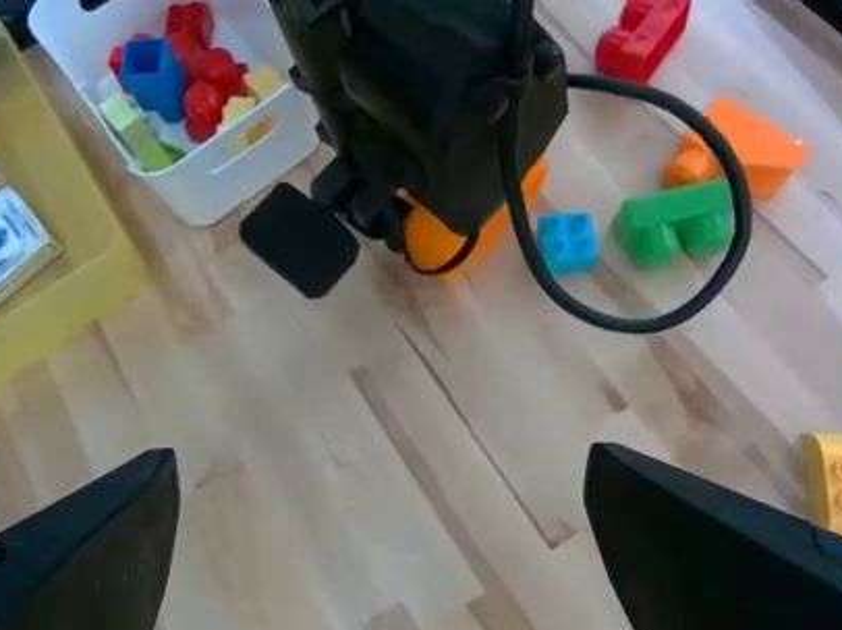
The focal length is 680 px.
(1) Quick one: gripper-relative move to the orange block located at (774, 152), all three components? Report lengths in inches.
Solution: Move 9.9 inches right, 1.4 inches up and 12.8 inches forward.
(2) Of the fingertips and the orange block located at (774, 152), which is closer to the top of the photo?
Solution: The orange block located at (774, 152) is nearer the top of the photo than the fingertips.
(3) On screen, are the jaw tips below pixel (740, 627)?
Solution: No.
